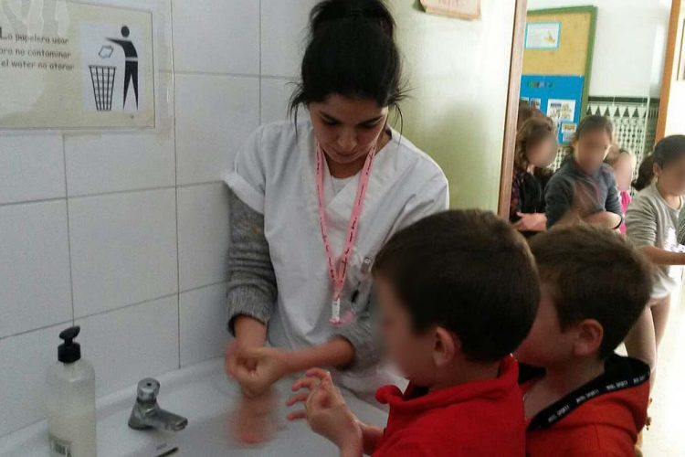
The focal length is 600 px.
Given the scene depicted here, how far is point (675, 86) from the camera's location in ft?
13.4

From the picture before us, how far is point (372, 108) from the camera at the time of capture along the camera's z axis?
3.24 ft

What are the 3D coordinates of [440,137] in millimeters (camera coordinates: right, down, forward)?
(271, -250, 1667)

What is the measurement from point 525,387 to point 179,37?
0.84 meters

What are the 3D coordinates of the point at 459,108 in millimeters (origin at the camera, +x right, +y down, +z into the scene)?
(332, -339, 1709)

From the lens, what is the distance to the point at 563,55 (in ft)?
14.2

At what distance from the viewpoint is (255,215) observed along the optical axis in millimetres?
1179

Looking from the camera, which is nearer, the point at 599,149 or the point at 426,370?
the point at 426,370

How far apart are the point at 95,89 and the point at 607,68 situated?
13.3 feet

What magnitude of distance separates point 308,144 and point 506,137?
962 millimetres

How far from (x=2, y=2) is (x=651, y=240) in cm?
235

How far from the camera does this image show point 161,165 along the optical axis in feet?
3.55

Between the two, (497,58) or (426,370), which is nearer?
(426,370)

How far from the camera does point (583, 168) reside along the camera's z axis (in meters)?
2.67

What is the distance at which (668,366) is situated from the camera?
3021 mm

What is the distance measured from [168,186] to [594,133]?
2196mm

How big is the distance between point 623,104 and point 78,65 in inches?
160

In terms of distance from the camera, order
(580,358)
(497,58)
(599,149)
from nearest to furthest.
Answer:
1. (580,358)
2. (497,58)
3. (599,149)

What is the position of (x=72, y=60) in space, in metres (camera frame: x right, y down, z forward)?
(-0.42, -0.26, 0.93)

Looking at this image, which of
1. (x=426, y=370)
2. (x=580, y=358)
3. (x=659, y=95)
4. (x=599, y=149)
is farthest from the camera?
(x=659, y=95)

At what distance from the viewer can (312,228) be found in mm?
1146

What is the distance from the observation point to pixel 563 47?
14.2ft

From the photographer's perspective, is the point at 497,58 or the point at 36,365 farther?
the point at 497,58
